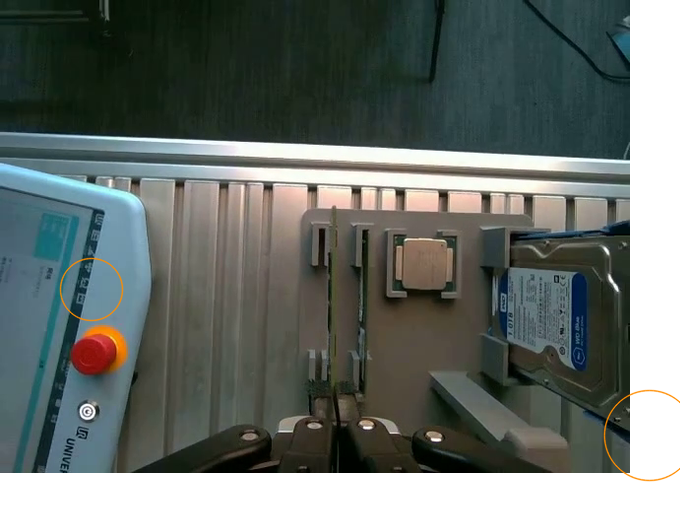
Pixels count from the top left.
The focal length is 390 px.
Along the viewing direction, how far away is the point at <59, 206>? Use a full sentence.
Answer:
The photo places the point at <59, 206> at a depth of 30.7 centimeters.
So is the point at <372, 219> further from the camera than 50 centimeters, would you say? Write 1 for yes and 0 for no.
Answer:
0
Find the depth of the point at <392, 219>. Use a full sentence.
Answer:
The distance between the camera and the point at <392, 219> comes out to 34.5 centimeters.
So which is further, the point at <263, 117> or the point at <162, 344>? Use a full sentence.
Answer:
Of the point at <263, 117> and the point at <162, 344>, the more remote from the camera is the point at <263, 117>.
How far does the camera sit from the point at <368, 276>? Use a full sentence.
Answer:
In camera coordinates, the point at <368, 276> has a depth of 31.6 centimeters.
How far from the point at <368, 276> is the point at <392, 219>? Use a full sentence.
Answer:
A straight line from the point at <392, 219> to the point at <368, 276> would be 6.2 centimeters long.
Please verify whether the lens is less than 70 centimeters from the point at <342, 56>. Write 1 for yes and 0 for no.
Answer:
0
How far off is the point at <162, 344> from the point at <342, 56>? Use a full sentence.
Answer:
The Euclidean distance from the point at <342, 56> to the point at <162, 344> measures 112.7 centimeters.
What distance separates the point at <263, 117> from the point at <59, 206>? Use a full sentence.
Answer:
From the point at <263, 117> to the point at <59, 206> it is 95.6 centimeters.
